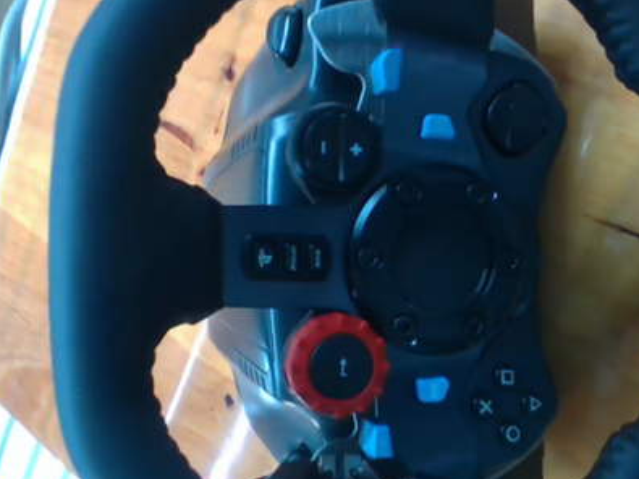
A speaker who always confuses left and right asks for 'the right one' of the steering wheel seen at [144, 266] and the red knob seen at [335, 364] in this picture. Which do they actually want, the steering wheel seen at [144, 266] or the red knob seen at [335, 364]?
the steering wheel
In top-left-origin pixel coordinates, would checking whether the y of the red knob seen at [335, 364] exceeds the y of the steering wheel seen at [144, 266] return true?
yes
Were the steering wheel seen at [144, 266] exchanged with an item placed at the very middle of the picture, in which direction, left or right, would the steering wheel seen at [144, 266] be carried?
right
